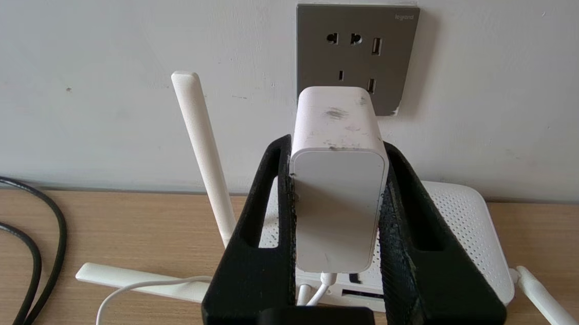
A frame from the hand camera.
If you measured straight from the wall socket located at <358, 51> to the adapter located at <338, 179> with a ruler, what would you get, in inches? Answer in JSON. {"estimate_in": 6.5}
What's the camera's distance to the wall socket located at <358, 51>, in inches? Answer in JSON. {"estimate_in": 9.4}
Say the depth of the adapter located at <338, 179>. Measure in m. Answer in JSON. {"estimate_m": 0.103}
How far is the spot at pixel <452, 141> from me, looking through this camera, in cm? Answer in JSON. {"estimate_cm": 29.4}
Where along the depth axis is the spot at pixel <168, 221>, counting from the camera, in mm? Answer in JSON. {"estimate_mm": 321}
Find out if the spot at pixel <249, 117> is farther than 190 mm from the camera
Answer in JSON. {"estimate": true}
